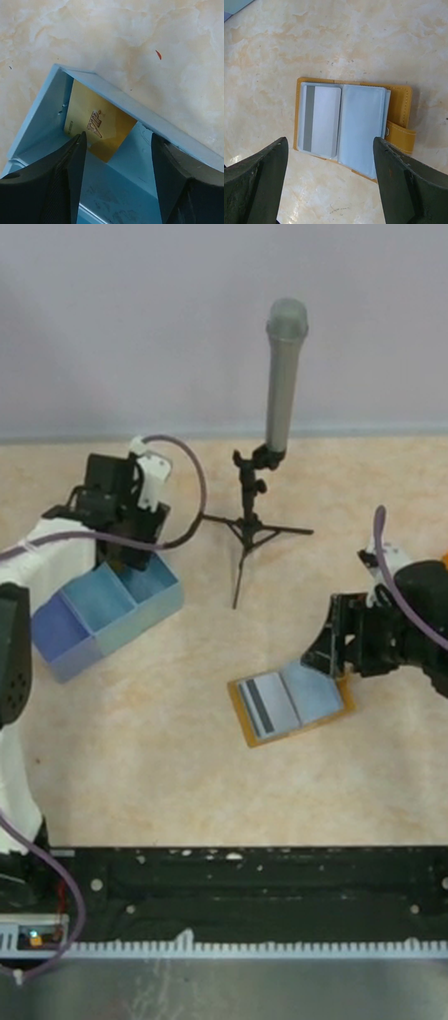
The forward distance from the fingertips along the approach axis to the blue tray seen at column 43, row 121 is 0.8 centimetres.
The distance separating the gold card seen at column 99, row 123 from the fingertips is 2.3 centimetres.
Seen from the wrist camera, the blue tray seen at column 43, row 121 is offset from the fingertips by 5.5 centimetres to the left.
